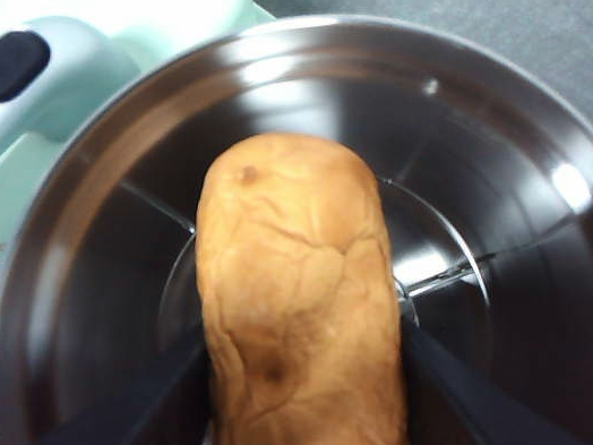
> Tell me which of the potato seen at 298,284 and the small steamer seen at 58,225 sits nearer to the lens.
The potato seen at 298,284 and the small steamer seen at 58,225 differ in depth, and the closer of them is the potato.
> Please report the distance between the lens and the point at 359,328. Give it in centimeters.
The distance between the lens and the point at 359,328 is 10.0 cm.
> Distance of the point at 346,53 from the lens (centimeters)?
From the viewpoint of this photo, the point at 346,53 is 13.2 cm away.
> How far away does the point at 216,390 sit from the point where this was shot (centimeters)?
The distance between the lens and the point at 216,390 is 10.3 cm.
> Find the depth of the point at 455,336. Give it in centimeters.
The point at 455,336 appears at a camera distance of 16.7 cm.
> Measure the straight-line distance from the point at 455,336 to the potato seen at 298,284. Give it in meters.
The segment joining the point at 455,336 and the potato seen at 298,284 has a length of 0.088 m.
